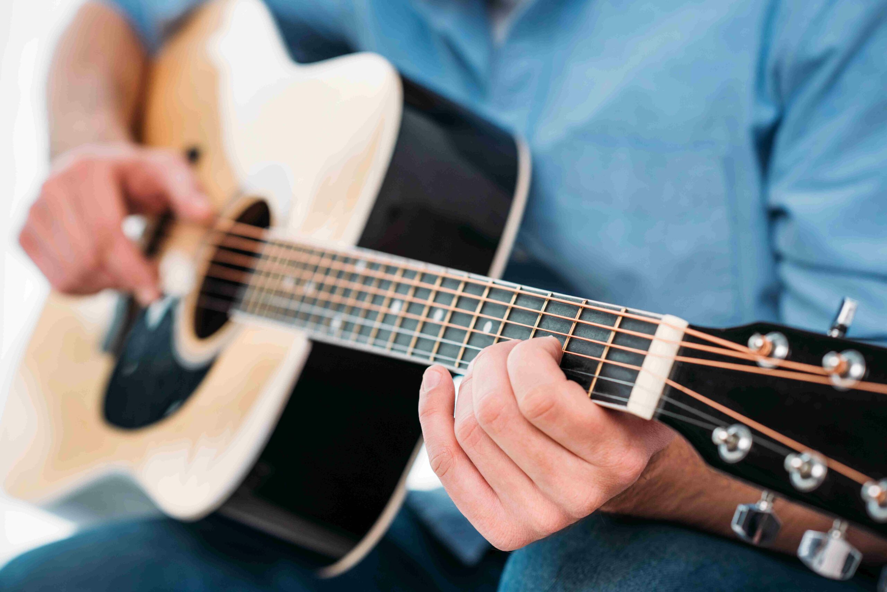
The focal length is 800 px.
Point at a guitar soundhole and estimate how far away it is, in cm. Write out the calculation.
Position in the image: (228, 271)
Endpoints: (200, 338), (260, 201)
Size in the image = sqrt((260 - 200)^2 + (338 - 201)^2) = 150 px
Physical size ≈ 10.9 cm
Depth = focal length * physical size / size in the image = 800 * 10.9 / 150 = 58.1 cm
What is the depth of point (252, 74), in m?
0.668
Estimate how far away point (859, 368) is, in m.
0.269
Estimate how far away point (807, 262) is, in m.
0.484
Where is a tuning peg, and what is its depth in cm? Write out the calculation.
Position in the image: (829, 553)
Endpoints: (801, 538), (858, 566)
Size in the image = sqrt((858 - 801)^2 + (566 - 538)^2) = 64 px
Physical size ≈ 2.2 cm
Depth = focal length * physical size / size in the image = 800 * 2.2 / 64 = 27.5 cm
